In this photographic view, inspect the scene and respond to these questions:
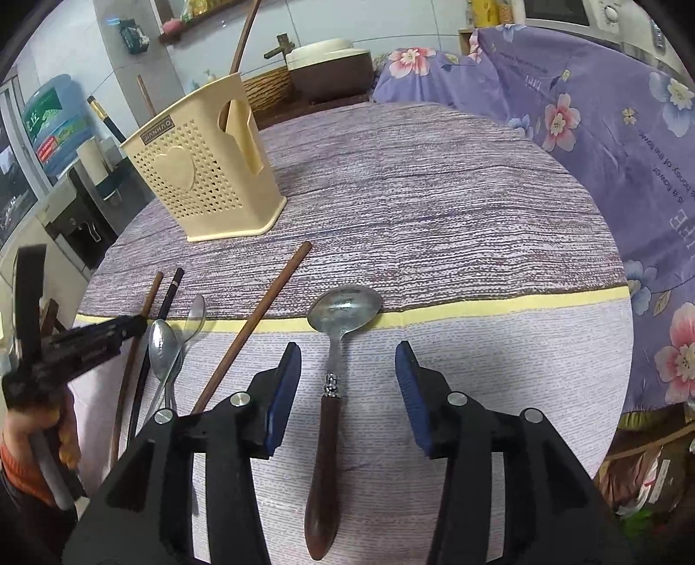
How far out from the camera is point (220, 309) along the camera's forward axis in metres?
0.204

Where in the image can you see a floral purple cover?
[586,130]

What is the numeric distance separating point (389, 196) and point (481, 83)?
2.255 feet

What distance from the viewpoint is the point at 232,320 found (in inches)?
7.57

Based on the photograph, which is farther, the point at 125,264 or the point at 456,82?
the point at 456,82

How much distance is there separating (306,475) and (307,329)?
93mm

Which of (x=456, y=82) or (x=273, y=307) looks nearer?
(x=273, y=307)

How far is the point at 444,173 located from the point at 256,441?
10.94 inches

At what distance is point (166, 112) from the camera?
0.485 ft

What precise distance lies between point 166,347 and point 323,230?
17.0 cm

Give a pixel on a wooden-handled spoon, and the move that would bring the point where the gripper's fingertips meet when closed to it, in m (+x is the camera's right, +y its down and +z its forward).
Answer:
(334, 391), offset (-0.009, 0.023, 0.007)

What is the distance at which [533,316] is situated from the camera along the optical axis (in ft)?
0.442

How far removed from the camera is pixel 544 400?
4.09 inches

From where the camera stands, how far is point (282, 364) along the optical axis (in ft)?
0.329

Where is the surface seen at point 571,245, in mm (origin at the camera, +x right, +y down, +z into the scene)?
(180, -28, 158)

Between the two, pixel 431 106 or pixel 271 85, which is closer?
pixel 431 106

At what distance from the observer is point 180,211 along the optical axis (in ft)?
0.836

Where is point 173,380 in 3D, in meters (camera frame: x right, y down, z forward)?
(-0.138, 0.078, 0.167)

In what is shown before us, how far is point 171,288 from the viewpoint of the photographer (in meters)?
0.232
